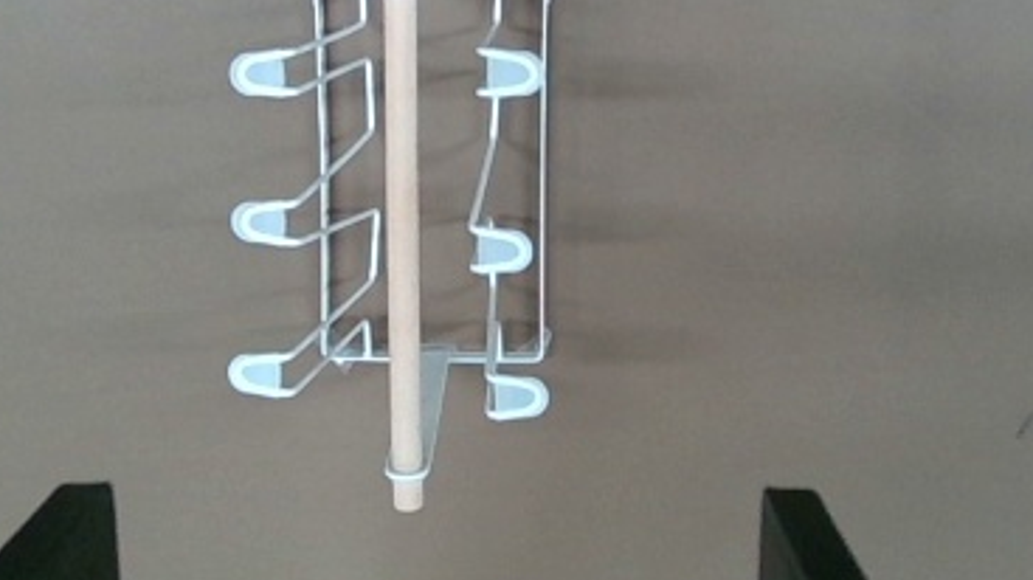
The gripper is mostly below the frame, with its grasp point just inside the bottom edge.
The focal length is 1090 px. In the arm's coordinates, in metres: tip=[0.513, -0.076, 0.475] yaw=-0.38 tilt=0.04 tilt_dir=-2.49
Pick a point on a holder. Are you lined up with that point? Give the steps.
Holder: pixel (401, 257)
Where the gripper would land: (507, 147)
Gap right in the picture ≈ -0.042 m
Gap up in the picture ≈ -0.024 m
Picture right, in the arm's axes = (cos(yaw), sin(yaw)) = (cos(-0.38), sin(-0.38)) = (0.929, -0.371)
Picture up, in the arm's axes = (-sin(yaw), cos(yaw)) = (0.371, 0.929)
Move = gap right × picture right + gap up × picture up = -0.042 × (0.929, -0.371) + (-0.024) × (0.371, 0.929) = (-0.048, -0.007) m
New position = tip + move = (0.513, -0.076) + (-0.048, -0.007) = (0.465, -0.083) m
Distance to move = √((-0.048)² + (-0.007)²) = 0.049 m
Lined up (within 0.02 m)? 0.049 ≥ 0.02, so no
